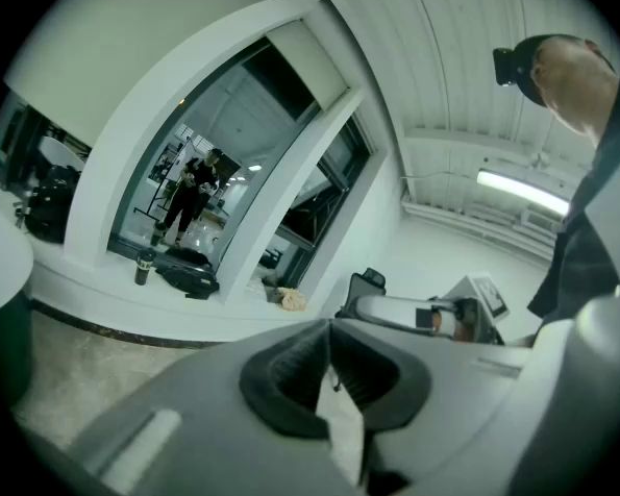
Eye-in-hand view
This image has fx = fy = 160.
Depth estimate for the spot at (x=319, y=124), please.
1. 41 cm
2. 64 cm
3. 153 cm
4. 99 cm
4. 99 cm
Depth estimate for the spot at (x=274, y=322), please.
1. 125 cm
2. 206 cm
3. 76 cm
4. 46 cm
1. 125 cm
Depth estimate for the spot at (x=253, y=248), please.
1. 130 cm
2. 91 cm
2. 91 cm
